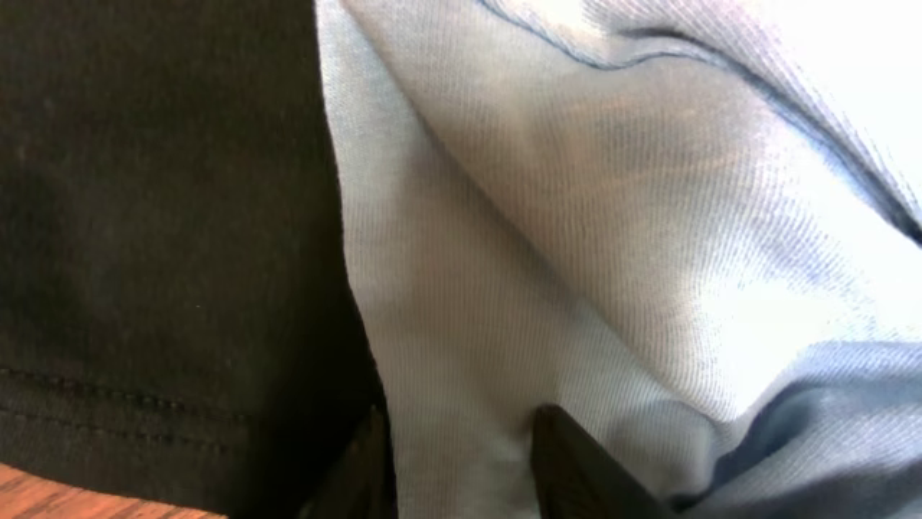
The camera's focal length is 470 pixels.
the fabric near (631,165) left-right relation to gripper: Right
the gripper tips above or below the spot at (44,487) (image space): Above
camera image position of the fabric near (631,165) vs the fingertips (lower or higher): Higher
